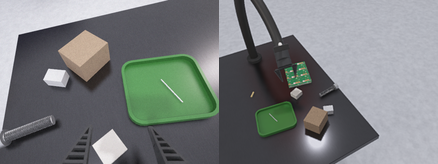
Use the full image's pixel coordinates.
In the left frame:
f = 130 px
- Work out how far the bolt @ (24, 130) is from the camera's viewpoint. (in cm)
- 24.9 cm
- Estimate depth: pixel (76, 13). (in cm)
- 183.6 cm
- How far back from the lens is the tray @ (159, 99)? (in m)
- 0.278 m
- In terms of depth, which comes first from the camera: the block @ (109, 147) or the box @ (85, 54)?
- the block
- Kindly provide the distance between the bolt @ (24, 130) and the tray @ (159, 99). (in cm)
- 26.9 cm
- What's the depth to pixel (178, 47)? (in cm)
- 34.7 cm
